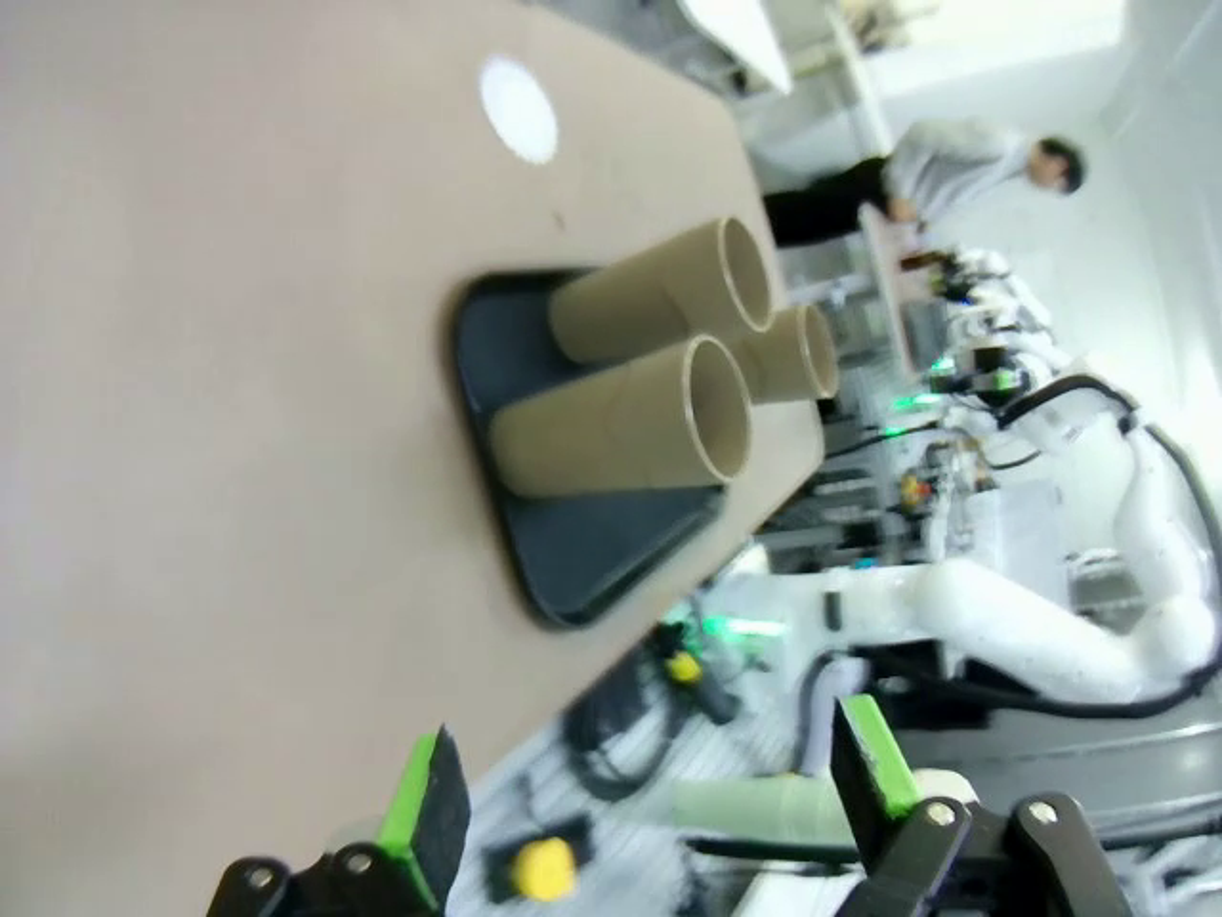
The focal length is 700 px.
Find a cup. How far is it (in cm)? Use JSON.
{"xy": [701, 281], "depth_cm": 45.2}
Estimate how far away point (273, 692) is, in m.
0.312
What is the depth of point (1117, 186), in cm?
375.5
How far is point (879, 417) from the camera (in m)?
2.278
